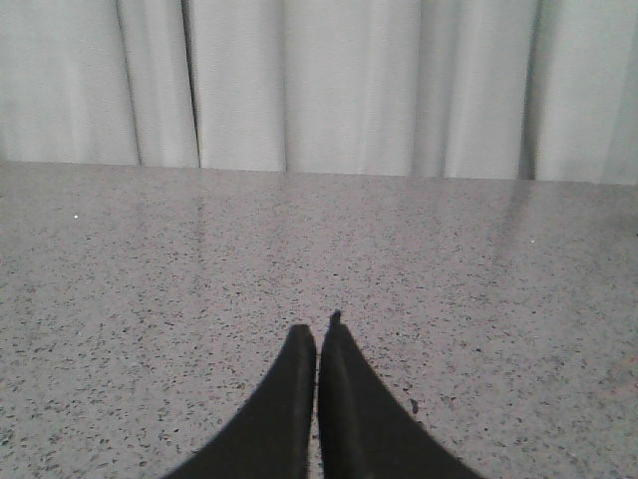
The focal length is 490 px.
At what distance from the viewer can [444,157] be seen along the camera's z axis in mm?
621

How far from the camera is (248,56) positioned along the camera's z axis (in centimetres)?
55.8

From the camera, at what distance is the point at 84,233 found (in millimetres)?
414

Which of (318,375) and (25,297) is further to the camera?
(25,297)

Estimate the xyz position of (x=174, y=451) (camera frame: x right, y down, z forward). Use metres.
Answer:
(-0.060, 0.096, 0.206)

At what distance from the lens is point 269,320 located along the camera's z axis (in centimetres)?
29.9

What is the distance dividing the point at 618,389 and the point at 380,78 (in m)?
0.401

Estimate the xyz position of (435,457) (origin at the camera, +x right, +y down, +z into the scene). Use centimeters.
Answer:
(1.5, 3.1, 6.6)

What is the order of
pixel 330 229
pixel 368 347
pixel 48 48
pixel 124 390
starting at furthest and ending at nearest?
pixel 48 48
pixel 330 229
pixel 368 347
pixel 124 390

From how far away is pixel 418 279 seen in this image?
35.6 cm

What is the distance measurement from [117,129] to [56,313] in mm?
340

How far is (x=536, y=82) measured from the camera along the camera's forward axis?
0.597m

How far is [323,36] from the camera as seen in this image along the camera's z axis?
57.3 centimetres

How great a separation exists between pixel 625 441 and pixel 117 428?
225mm

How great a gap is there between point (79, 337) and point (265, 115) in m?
0.366

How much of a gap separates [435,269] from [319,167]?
0.288 meters

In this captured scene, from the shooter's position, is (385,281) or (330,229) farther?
(330,229)

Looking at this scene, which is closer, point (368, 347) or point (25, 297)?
point (368, 347)

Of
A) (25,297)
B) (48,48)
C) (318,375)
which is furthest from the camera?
(48,48)

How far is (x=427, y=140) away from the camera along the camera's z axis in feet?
2.033

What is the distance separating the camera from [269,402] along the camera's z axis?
7.9 centimetres

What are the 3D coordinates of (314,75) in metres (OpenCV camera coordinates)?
(-0.006, -0.172, 0.589)

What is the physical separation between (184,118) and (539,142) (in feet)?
1.418
